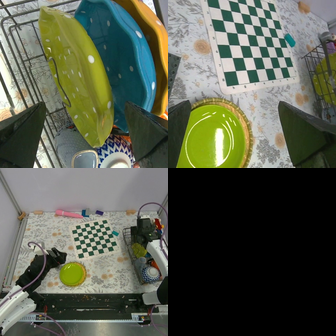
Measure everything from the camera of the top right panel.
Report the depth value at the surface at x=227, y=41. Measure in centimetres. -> roughly 40.2 cm
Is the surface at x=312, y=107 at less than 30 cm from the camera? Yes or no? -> no
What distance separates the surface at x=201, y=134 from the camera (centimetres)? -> roughly 28.3 cm
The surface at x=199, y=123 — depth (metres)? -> roughly 0.282 m
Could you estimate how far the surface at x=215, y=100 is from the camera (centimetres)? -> roughly 31.0 cm
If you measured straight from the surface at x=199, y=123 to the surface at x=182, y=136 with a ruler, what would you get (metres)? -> roughly 0.170 m
